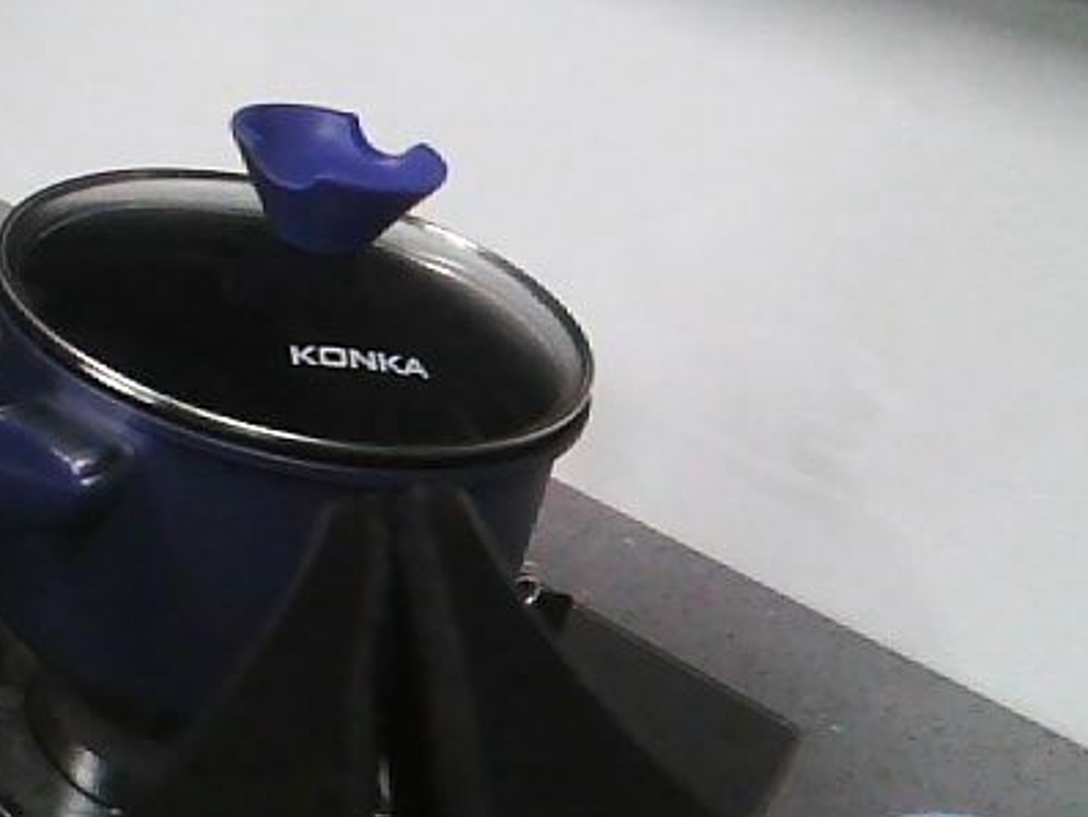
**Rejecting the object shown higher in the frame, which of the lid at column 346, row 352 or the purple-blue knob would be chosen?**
The lid.

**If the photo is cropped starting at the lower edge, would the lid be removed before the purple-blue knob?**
Yes.

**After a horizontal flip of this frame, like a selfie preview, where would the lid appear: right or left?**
Right.

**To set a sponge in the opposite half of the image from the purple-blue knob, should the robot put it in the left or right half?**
Right.

